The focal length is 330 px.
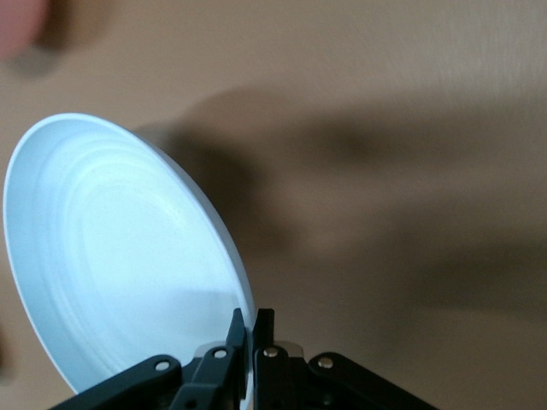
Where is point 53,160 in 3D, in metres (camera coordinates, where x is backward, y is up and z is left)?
(-0.188, 0.027, 0.128)

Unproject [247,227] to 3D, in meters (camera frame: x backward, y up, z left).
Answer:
(-0.215, -0.014, 0.018)

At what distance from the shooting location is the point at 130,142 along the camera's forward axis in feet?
0.566

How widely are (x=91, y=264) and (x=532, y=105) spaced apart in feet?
0.858

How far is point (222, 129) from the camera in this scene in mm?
203

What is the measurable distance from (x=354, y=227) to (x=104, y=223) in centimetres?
15.5

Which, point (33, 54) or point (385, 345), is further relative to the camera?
point (33, 54)

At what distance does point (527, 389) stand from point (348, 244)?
109mm

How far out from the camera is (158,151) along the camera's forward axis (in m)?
0.144

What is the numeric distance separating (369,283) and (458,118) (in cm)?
9.5

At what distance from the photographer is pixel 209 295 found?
0.188 m

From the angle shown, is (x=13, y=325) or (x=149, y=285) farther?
(x=13, y=325)

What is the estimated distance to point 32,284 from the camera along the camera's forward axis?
0.224 metres

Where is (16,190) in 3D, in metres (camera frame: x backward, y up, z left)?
(-0.197, 0.010, 0.156)

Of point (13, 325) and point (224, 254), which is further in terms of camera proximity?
point (13, 325)

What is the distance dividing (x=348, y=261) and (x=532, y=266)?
0.275 feet

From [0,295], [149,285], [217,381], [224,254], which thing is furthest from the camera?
[0,295]

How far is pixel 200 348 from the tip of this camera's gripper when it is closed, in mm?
52

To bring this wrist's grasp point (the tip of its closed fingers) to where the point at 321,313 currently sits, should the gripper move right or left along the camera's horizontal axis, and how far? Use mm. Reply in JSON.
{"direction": "right", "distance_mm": 39}

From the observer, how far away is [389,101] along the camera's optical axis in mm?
155

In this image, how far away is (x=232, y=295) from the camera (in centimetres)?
17.8

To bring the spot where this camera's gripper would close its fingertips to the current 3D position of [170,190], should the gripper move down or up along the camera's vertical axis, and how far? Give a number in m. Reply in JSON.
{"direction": "up", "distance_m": 0.068}

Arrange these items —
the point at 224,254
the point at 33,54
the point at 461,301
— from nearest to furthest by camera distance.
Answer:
the point at 224,254 → the point at 461,301 → the point at 33,54

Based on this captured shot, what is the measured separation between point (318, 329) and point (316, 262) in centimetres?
4.6

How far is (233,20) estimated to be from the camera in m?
0.180

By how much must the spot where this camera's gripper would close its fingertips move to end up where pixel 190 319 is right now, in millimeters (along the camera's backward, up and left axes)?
(-37, -9, 41)

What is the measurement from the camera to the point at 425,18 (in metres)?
0.139
